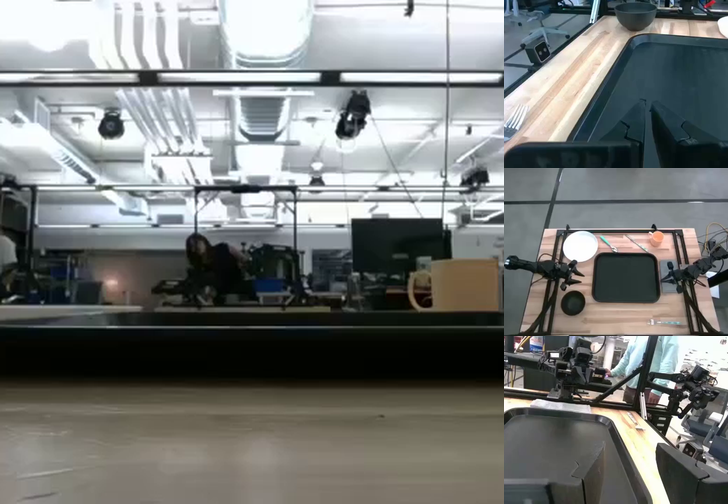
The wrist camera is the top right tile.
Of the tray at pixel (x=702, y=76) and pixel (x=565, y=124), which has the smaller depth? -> Pixel (x=565, y=124) is closer to the camera.
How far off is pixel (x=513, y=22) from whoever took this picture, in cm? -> I'd say 369.3 centimetres.
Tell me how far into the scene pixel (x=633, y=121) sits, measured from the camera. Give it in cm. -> Somewhere near 7.4 centimetres.
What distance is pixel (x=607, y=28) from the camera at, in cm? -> Somewhere near 62.6 centimetres.
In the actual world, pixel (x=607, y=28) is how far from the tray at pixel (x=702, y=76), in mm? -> 403 millimetres or so.
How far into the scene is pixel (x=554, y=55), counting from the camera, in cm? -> About 48.3 centimetres.
